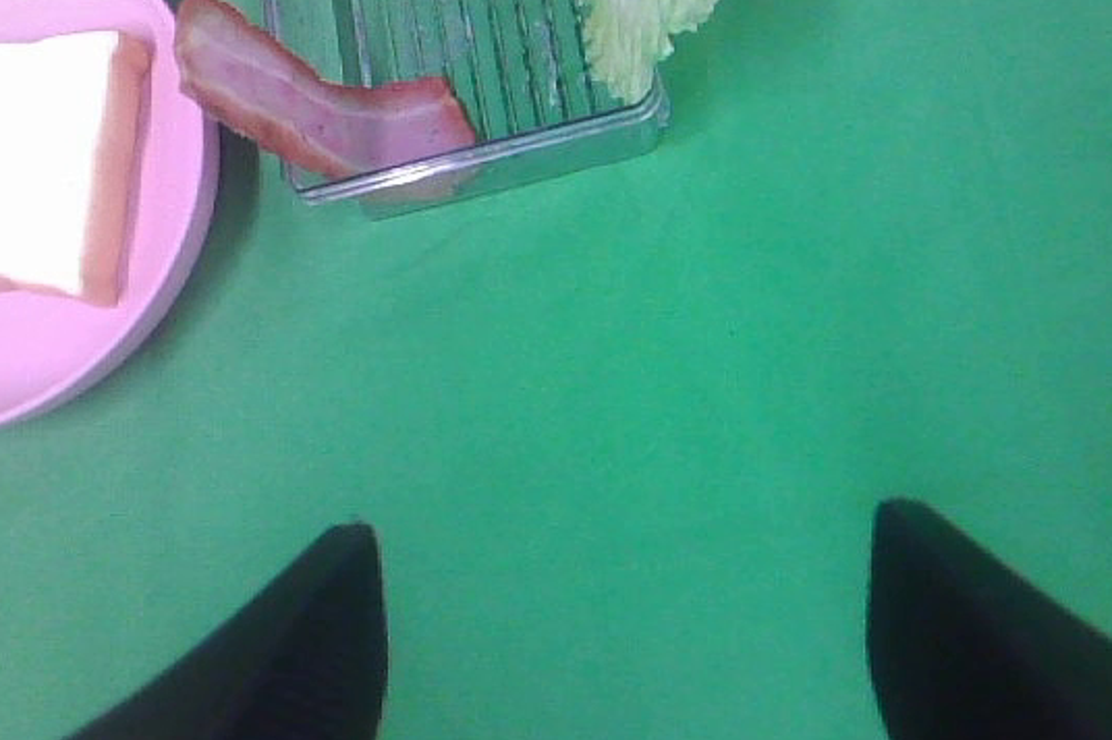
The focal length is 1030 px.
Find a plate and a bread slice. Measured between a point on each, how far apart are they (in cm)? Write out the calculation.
Plate: at (23, 353), depth: about 40.4 cm
Bread slice: at (42, 115), depth: about 40.3 cm
Gap across the image: about 9.2 cm
Depth gap = 40.4 - 40.3 = 0.1 cm
Total distance = sqrt(gap across the image^2 + depth gap^2) = sqrt(9.2^2 + 0.1^2) = 9.2 cm
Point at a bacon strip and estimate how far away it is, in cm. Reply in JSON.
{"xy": [339, 131], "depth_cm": 38.8}
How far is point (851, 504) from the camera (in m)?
0.341
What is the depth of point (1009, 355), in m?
0.341
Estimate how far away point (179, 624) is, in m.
0.377
